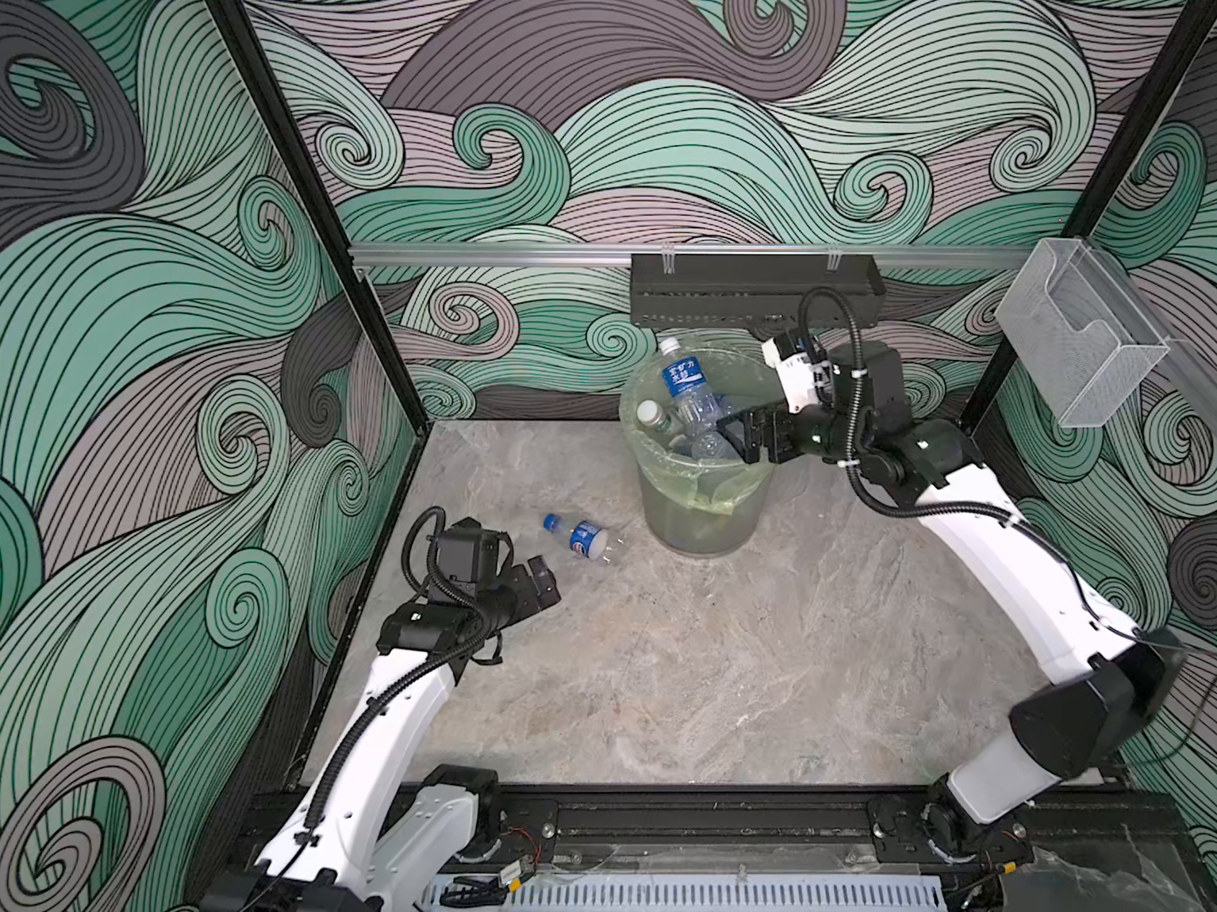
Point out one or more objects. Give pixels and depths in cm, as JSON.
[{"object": "grey mesh waste bin", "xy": [681, 525], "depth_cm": 96.5}, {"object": "black base rail", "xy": [650, 830], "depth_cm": 76.5}, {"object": "white slotted cable duct", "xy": [599, 892], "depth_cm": 71.1}]
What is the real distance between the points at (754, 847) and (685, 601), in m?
0.358
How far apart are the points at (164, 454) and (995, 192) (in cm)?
118.4
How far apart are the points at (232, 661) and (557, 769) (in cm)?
44.7
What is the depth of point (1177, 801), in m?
0.766
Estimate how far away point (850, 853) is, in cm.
73.2
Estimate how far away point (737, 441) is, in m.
0.695
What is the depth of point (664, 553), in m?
1.025
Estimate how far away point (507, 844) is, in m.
0.736
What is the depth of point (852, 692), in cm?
87.0
